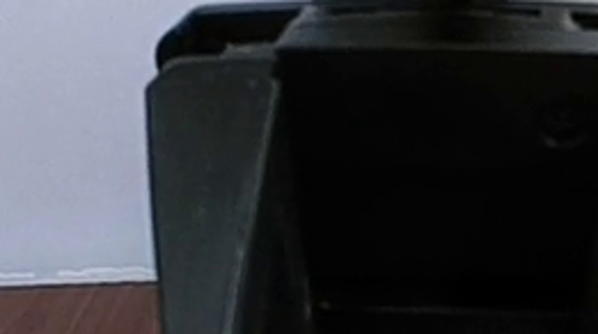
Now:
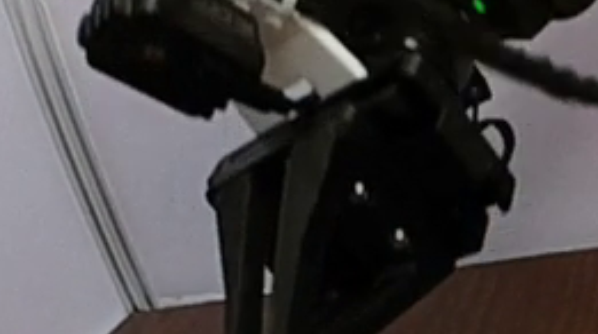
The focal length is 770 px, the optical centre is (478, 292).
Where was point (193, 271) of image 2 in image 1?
out of view
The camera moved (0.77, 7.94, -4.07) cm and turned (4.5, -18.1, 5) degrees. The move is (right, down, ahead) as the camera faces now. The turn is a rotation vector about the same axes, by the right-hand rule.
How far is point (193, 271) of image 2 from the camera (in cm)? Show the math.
In image 1: out of view, so can't triangulate
Depth by eye ≈ 90.3 cm
